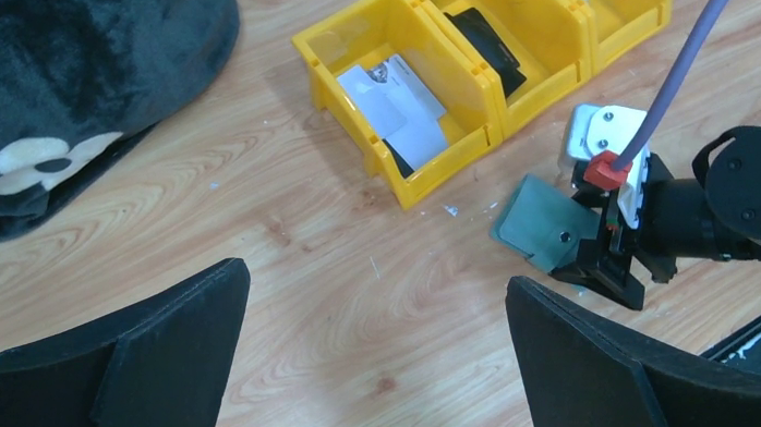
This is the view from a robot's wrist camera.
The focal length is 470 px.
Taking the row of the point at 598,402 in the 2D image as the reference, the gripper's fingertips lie above it.
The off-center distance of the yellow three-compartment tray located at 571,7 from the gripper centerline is 18 centimetres right.
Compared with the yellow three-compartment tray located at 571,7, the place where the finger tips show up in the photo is lower.
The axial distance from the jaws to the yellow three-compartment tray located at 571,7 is 35 centimetres.
